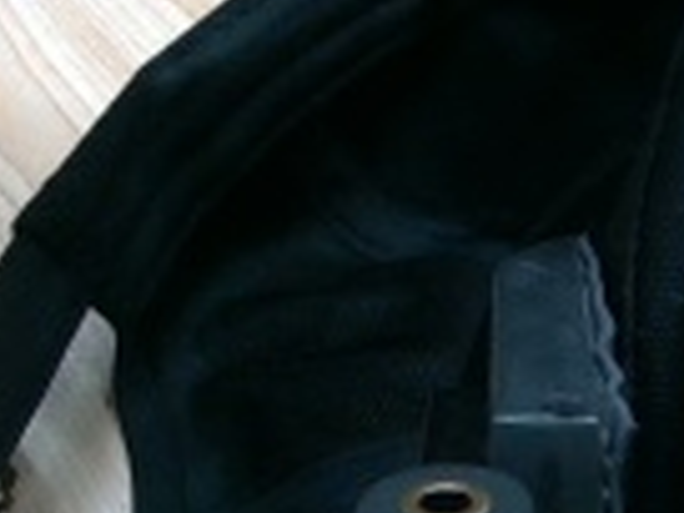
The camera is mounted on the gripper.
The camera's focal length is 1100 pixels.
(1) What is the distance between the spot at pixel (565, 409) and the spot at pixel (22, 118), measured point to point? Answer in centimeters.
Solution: Roughly 23.8 cm.
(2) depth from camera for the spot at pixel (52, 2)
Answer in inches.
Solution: It's roughly 12.9 in from the lens.
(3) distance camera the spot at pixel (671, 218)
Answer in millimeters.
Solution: Maybe 93 mm.
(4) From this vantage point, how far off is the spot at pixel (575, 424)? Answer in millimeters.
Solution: It's 74 mm away.
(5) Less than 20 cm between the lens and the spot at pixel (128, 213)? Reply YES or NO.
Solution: YES.
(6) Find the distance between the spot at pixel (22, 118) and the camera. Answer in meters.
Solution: The depth is 0.290 m.
